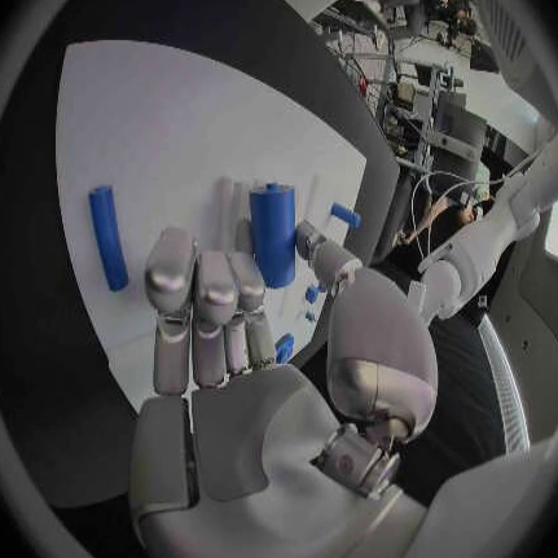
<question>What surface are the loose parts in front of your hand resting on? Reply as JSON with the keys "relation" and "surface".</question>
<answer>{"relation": "on", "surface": "white table"}</answer>
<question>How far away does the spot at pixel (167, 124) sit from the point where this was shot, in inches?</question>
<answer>3.0</answer>
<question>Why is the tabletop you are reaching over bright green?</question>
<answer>The tabletop isn't green; it is white or pale grey.</answer>
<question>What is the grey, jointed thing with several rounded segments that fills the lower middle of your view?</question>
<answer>It is my robotic hand, with its fingers and thumb.</answer>
